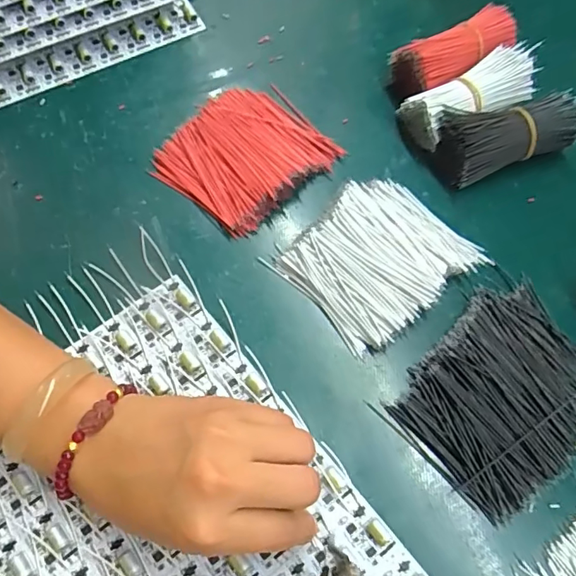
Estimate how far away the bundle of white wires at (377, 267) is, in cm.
32.3
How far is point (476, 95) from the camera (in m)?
0.339
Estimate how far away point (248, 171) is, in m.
0.342
